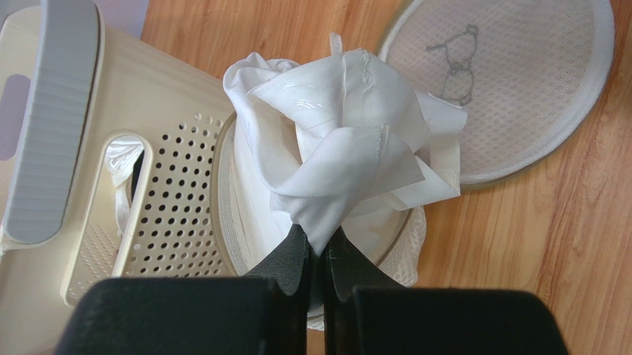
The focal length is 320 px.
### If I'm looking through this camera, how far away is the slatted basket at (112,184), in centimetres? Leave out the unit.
49.0

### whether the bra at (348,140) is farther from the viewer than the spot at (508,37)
Nope

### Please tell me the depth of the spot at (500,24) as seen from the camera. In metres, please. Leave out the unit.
0.218

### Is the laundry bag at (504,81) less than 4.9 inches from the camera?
Nope

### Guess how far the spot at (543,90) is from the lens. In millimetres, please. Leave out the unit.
199

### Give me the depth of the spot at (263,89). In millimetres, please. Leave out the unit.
117

